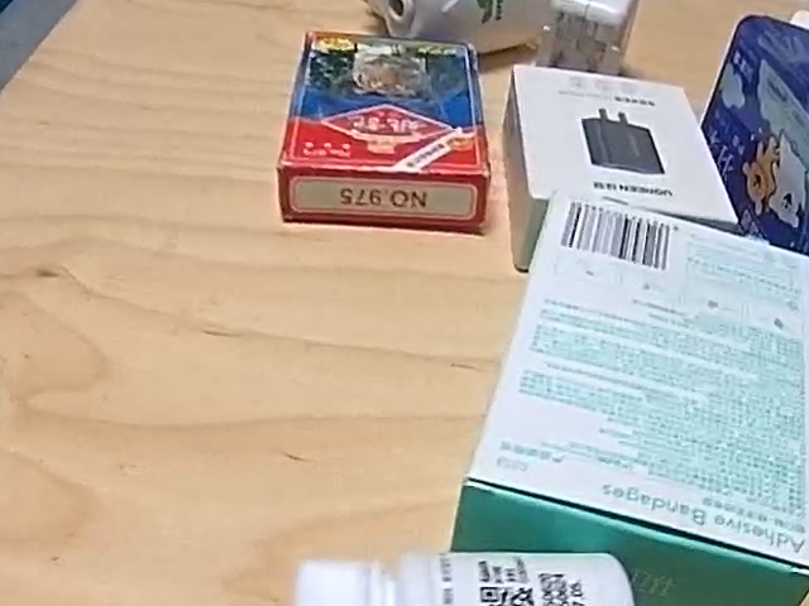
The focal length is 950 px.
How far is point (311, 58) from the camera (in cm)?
27.2
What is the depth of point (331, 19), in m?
0.33
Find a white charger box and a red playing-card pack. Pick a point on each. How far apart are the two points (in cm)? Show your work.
White charger box: at (608, 147), depth: about 23.6 cm
Red playing-card pack: at (382, 142), depth: about 24.2 cm
Difference across the image: about 6.0 cm
Depth difference = 24.2 - 23.6 = 0.6 cm
Total distance = sqrt(difference across the image^2 + depth difference^2) = sqrt(6.0^2 + 0.6^2) = 6.0 cm
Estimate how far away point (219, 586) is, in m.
0.17
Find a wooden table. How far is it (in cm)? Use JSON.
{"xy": [70, 364], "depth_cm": 20.9}
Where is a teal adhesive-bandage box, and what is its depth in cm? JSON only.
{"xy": [663, 418], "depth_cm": 16.7}
